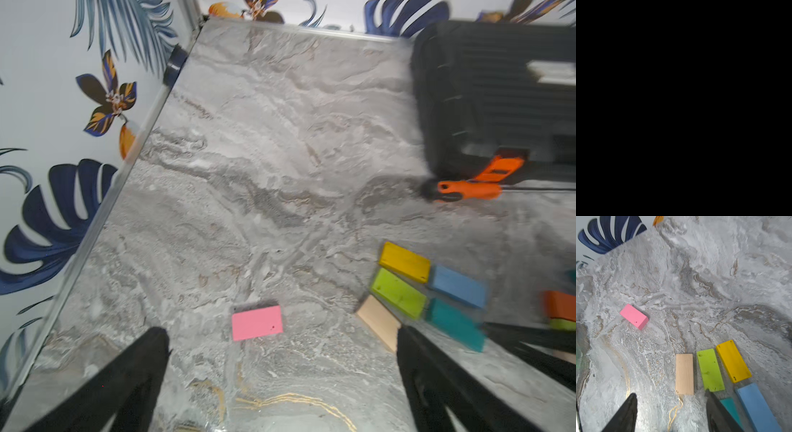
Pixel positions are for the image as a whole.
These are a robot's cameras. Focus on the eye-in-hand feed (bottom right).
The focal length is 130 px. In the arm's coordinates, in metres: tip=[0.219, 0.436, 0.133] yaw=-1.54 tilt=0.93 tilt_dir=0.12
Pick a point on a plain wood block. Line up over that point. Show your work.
Plain wood block: pixel (684, 373)
Where the gripper would land: (682, 397)
Offset right in the image ≈ 0.005 m
Offset up in the image ≈ 0.033 m
Image right, in the arm's axes = (cos(yaw), sin(yaw)) = (cos(-1.54), sin(-1.54)) = (0.031, -1.000)
Image up, in the arm's axes = (-sin(yaw), cos(yaw)) = (1.000, 0.031)
Move = offset right × image right + offset up × image up = 0.005 × (0.031, -1.000) + 0.033 × (1.000, 0.031) = (0.033, -0.004) m
New position = tip + move = (0.219, 0.436) + (0.033, -0.004) = (0.252, 0.432) m
Length of the move = √(0.033² + (-0.004)²) = 0.033 m
Lined up to begin with (within 0.02 m)? 0.033 ≥ 0.02, so no
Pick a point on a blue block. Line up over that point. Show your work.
Blue block: pixel (757, 411)
Where the gripper would land: (682, 397)
Offset right in the image ≈ 0.105 m
Offset up in the image ≈ -0.015 m
Image right, in the arm's axes = (cos(yaw), sin(yaw)) = (cos(-1.54), sin(-1.54)) = (0.031, -1.000)
Image up, in the arm's axes = (-sin(yaw), cos(yaw)) = (1.000, 0.031)
Move = offset right × image right + offset up × image up = 0.105 × (0.031, -1.000) + (-0.015) × (1.000, 0.031) = (-0.012, -0.105) m
New position = tip + move = (0.219, 0.436) + (-0.012, -0.105) = (0.207, 0.331) m
Length of the move = √((-0.012)² + (-0.105)²) = 0.106 m
Lined up to begin with (within 0.02 m)? 0.106 ≥ 0.02, so no
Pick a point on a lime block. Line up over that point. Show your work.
Lime block: pixel (710, 370)
Where the gripper would land: (682, 397)
Offset right in the image ≈ 0.047 m
Offset up in the image ≈ 0.038 m
Image right, in the arm's axes = (cos(yaw), sin(yaw)) = (cos(-1.54), sin(-1.54)) = (0.031, -1.000)
Image up, in the arm's axes = (-sin(yaw), cos(yaw)) = (1.000, 0.031)
Move = offset right × image right + offset up × image up = 0.047 × (0.031, -1.000) + 0.038 × (1.000, 0.031) = (0.039, -0.046) m
New position = tip + move = (0.219, 0.436) + (0.039, -0.046) = (0.258, 0.390) m
Length of the move = √(0.039² + (-0.046)²) = 0.060 m
Lined up to begin with (within 0.02 m)? 0.060 ≥ 0.02, so no
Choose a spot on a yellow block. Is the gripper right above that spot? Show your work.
Yellow block: pixel (733, 361)
Where the gripper would land: (682, 397)
Offset right in the image ≈ 0.084 m
Offset up in the image ≈ 0.049 m
Image right, in the arm's axes = (cos(yaw), sin(yaw)) = (cos(-1.54), sin(-1.54)) = (0.031, -1.000)
Image up, in the arm's axes = (-sin(yaw), cos(yaw)) = (1.000, 0.031)
Move = offset right × image right + offset up × image up = 0.084 × (0.031, -1.000) + 0.049 × (1.000, 0.031) = (0.052, -0.082) m
New position = tip + move = (0.219, 0.436) + (0.052, -0.082) = (0.271, 0.354) m
Length of the move = √(0.052² + (-0.082)²) = 0.097 m
Lined up (within 0.02 m)? 0.097 ≥ 0.02, so no
